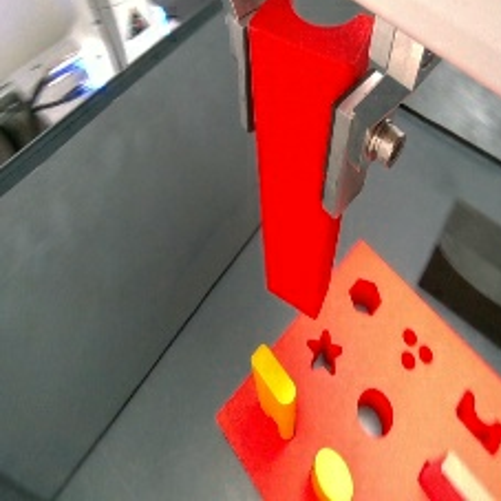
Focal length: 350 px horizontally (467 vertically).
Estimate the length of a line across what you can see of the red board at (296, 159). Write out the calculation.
True size ≈ 14.5 cm
Opposite edges: (282, 295), (311, 25)
Size in the image = sqrt((311 - 282)^2 + (295 - 25)^2) = 272 px
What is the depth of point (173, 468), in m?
0.37
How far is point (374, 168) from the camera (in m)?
0.55
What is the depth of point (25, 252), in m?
0.34
